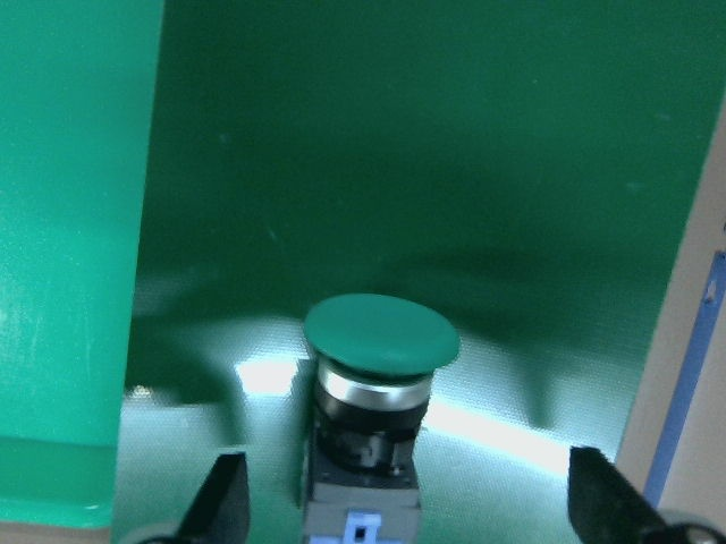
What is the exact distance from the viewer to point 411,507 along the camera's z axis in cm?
13.3

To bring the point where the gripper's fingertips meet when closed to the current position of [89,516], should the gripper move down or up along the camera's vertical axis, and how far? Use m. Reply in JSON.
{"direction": "down", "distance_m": 0.038}

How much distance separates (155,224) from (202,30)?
51 millimetres

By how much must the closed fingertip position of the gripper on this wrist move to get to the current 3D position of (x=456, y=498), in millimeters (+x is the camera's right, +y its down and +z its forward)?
(16, 12, 2)

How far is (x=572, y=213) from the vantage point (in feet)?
0.48

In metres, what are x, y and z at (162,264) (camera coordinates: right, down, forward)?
(-0.054, -0.002, 0.142)

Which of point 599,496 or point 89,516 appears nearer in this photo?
point 599,496

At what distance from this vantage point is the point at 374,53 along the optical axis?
0.441 ft

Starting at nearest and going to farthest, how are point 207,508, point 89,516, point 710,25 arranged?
point 207,508, point 710,25, point 89,516

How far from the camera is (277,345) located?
0.488 ft

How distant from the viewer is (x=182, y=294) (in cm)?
14.4

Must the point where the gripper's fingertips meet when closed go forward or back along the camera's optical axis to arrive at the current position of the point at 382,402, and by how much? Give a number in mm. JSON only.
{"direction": "back", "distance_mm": 31}

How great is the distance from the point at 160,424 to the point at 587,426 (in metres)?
0.13

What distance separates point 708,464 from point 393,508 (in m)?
0.20

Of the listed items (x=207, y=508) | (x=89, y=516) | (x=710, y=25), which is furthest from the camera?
(x=89, y=516)

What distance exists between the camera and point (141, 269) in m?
0.14

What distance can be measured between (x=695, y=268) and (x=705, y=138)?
0.11 m

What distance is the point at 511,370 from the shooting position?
0.506ft

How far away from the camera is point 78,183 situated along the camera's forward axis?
20.2 cm

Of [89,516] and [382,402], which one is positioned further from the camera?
[89,516]

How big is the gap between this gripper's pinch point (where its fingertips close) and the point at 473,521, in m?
0.03

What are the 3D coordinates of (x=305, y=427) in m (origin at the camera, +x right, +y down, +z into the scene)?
(-0.017, 0.046, 0.155)

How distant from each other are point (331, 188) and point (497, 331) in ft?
0.20

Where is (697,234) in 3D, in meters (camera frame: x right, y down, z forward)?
(0.145, -0.017, 0.229)

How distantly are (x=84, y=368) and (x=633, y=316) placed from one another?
206 mm

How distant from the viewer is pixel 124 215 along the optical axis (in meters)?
0.21
